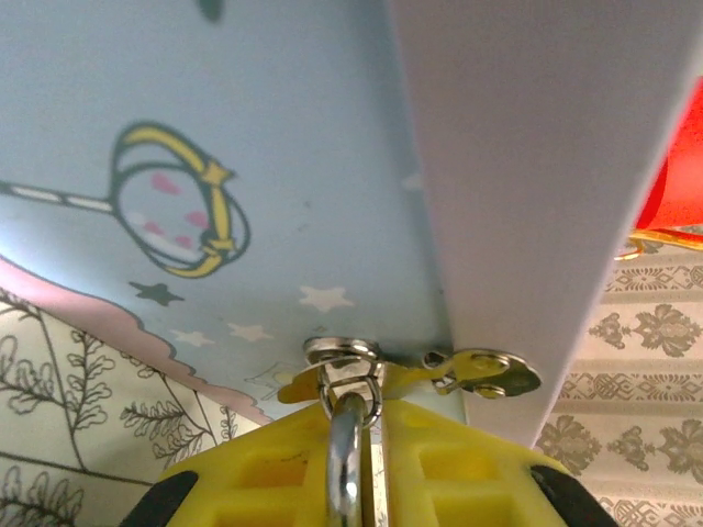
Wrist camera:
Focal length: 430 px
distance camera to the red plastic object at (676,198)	8.9 inches
